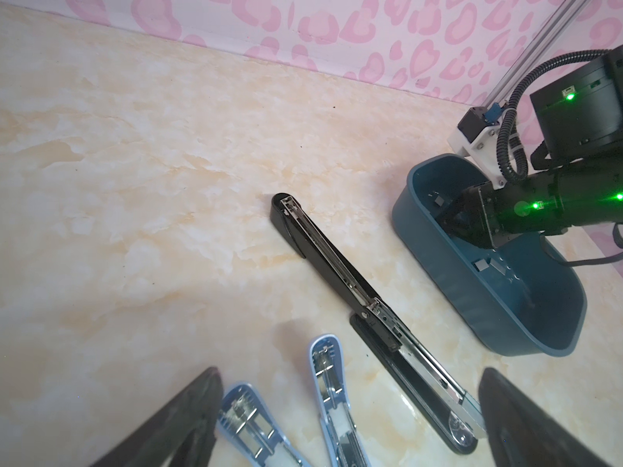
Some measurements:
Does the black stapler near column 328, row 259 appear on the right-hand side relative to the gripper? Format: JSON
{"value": false}

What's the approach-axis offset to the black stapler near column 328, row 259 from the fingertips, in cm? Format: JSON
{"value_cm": 15.6}

